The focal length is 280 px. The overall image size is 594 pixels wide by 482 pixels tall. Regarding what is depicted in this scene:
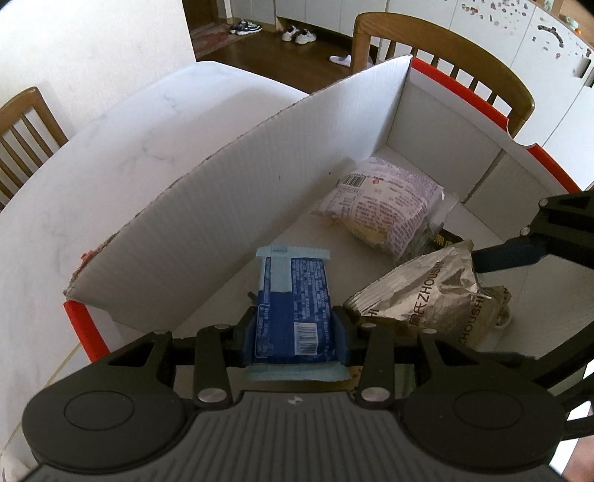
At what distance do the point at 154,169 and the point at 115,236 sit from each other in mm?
192

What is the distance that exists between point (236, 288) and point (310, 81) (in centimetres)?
174.0

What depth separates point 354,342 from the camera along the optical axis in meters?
0.101

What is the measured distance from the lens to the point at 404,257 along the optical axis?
0.176m

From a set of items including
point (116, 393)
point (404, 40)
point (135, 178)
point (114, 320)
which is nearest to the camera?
point (116, 393)

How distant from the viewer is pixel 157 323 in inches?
6.31

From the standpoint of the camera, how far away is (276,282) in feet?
0.520

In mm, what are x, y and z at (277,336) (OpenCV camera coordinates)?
(-9, 43, 133)

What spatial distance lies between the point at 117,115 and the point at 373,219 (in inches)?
14.70

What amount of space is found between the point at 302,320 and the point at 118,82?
1105 mm

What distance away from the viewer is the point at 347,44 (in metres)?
1.670

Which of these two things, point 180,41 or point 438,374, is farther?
point 180,41

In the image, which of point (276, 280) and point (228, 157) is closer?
point (228, 157)

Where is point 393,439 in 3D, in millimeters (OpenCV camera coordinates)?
(20, 38, 43)

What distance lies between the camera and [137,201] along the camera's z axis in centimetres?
24.2

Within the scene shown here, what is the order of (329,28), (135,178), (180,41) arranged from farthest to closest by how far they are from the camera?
(329,28)
(180,41)
(135,178)

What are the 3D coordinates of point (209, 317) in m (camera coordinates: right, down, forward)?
(-0.063, 0.051, 0.192)

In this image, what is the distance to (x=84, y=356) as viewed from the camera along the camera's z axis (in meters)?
0.177

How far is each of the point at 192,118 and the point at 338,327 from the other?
295 millimetres

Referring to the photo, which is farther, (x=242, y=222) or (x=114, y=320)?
(x=242, y=222)

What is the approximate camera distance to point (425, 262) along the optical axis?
0.155 metres

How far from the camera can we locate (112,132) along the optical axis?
290 mm

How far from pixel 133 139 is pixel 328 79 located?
1654 millimetres
